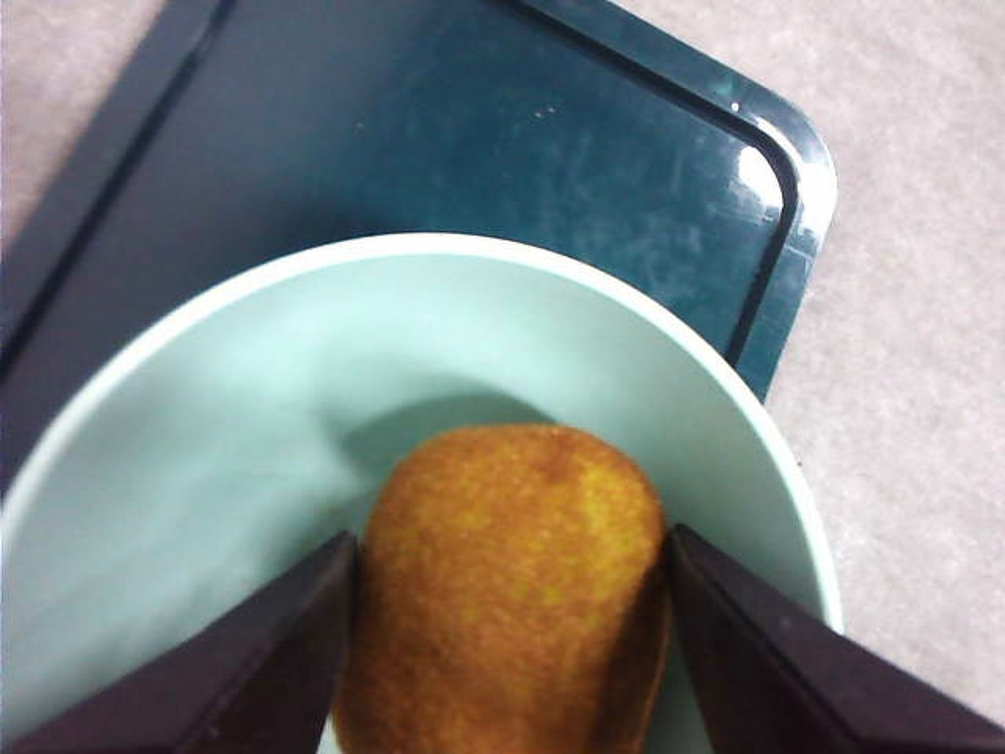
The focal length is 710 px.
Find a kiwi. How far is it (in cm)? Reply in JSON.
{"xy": [503, 591], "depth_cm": 10.2}
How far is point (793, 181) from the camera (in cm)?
18.4
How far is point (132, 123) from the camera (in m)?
0.158
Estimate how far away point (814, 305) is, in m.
0.187
